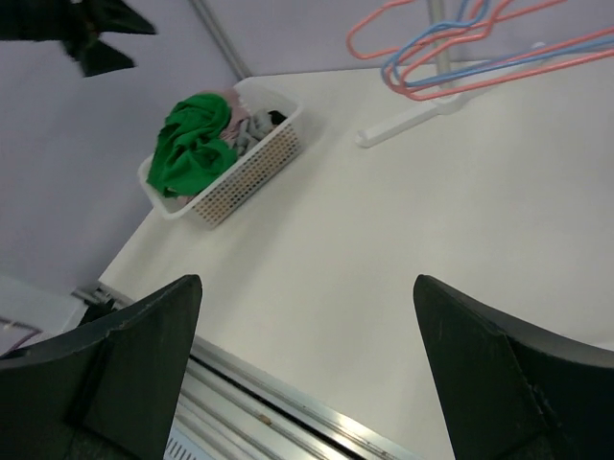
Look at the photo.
Question: I wonder if pixel <92, 200> is further away from the camera than pixel <511, 175>.
Answer: yes

Question: Need depth of pixel <278, 152> from the camera. Tell me briefly.
Answer: Roughly 764 mm from the viewpoint.

Question: Determine the distance from pixel <278, 152> to pixel <92, 200>. Answer in a sentence.
Answer: They're about 447 mm apart.

Question: Between pixel <329, 30> and pixel <394, 192>, what's the distance? Tell me briefly.
Answer: About 459 mm.

Question: Find out if pixel <482, 392> is farther than 40 mm from the camera
Answer: yes

Question: how far between pixel <511, 175> and pixel <222, 404>
Tell me briefly.
Answer: About 551 mm.

Question: Depth of pixel <222, 404> from the viewer? Answer in a sentence.
Answer: Pixel <222, 404> sits about 546 mm away.

